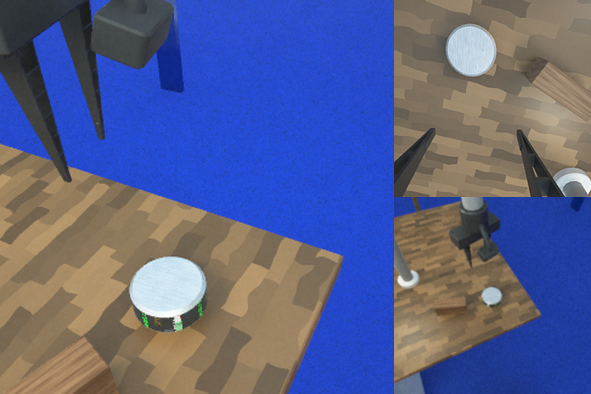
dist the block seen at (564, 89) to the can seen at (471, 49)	16.3 centimeters
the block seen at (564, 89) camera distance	26.1 centimeters
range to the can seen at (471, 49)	27.1 centimeters
